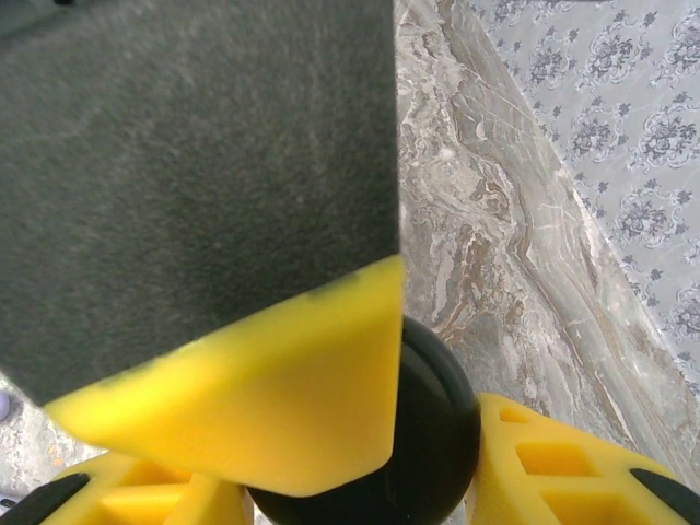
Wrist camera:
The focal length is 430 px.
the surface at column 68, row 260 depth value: 46 millimeters
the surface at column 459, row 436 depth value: 76 millimeters
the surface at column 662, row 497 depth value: 56 millimeters
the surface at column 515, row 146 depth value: 507 millimeters
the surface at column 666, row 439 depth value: 389 millimeters
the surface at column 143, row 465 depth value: 68 millimeters
